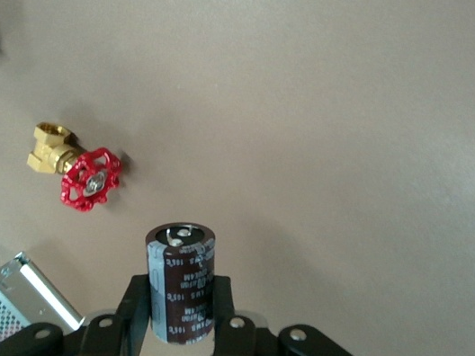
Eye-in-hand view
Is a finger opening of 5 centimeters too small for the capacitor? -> no
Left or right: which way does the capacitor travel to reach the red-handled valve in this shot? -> left
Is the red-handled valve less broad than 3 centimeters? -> no
